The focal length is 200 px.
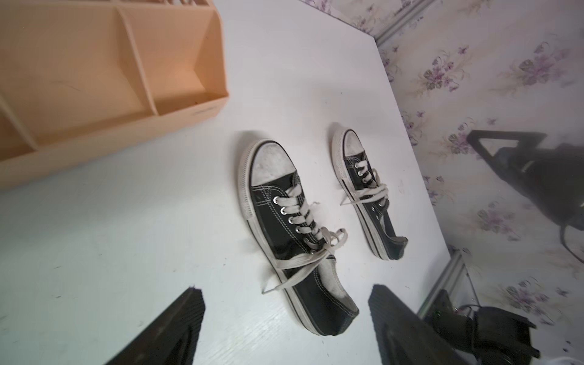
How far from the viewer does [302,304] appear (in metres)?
0.251

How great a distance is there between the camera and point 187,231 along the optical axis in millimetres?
221

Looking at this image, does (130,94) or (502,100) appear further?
(502,100)

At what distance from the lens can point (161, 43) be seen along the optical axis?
19.5 centimetres

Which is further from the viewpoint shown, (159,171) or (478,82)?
(478,82)

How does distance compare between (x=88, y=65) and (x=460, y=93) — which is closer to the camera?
(x=88, y=65)

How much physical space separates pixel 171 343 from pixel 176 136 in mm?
214

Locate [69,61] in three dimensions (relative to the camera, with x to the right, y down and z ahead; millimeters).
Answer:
(-171, -87, 160)

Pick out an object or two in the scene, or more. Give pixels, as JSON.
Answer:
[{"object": "flat white-grey laces", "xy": [318, 255]}]

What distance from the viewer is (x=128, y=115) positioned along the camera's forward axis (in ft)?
0.618

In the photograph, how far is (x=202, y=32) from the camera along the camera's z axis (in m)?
0.212

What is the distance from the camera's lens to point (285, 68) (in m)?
0.382

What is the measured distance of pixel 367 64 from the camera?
1.984 feet

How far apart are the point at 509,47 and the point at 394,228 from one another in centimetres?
55.6

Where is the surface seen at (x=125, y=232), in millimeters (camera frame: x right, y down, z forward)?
(-152, 46, 191)

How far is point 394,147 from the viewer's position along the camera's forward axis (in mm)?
571

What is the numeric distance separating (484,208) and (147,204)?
0.852 metres

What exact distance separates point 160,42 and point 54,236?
18.0 cm
